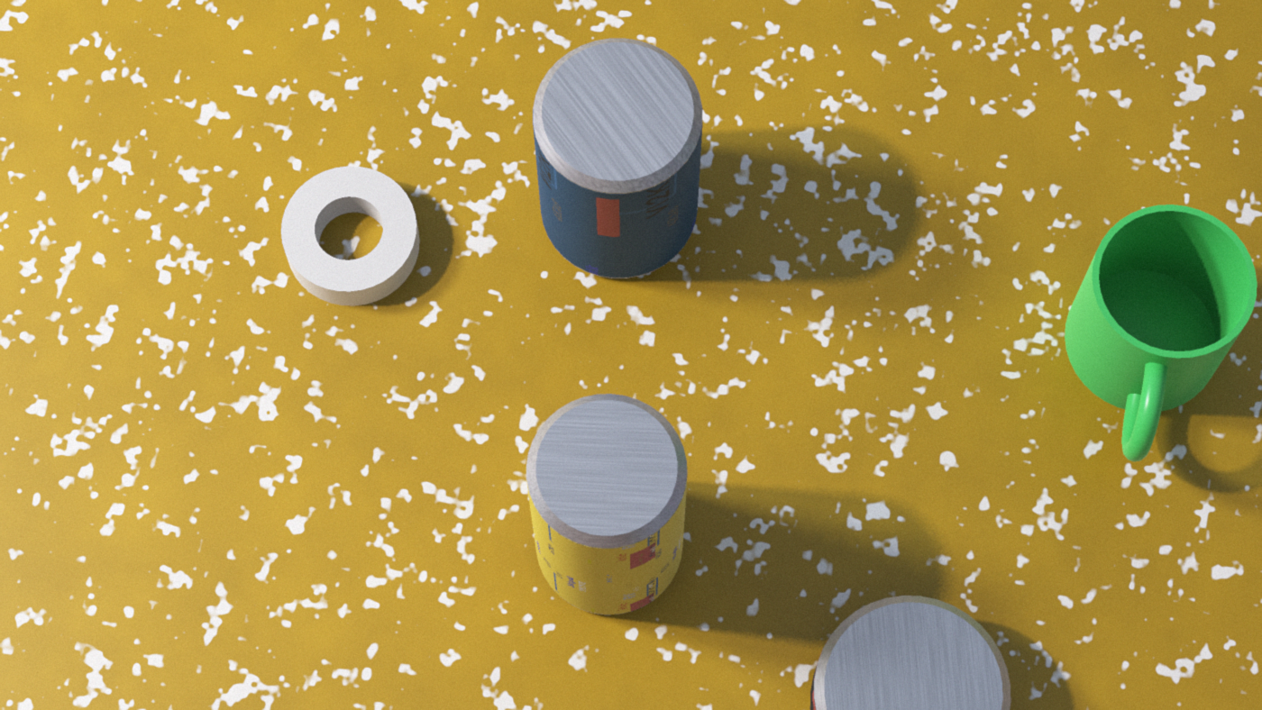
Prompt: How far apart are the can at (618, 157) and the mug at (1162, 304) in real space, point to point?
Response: approximately 275mm

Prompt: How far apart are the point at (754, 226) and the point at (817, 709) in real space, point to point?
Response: approximately 240mm

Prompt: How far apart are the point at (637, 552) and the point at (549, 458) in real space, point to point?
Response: approximately 54mm

